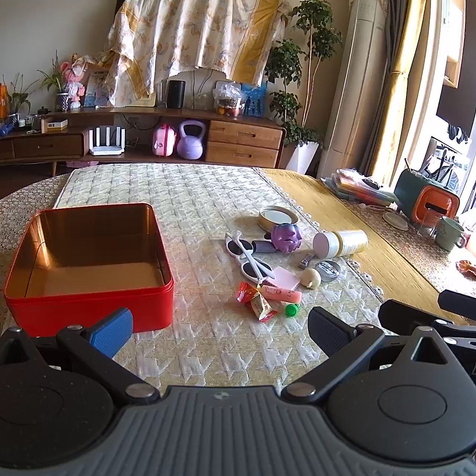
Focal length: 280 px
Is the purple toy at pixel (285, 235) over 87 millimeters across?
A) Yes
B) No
B
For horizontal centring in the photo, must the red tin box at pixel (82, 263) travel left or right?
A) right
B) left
A
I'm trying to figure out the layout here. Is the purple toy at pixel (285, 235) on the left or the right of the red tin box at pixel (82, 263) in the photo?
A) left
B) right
B
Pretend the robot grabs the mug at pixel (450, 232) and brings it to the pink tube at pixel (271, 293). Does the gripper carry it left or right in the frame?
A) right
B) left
B
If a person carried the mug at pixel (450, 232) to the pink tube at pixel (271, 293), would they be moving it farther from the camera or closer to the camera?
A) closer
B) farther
A
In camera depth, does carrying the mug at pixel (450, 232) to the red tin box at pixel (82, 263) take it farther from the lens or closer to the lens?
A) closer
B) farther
A
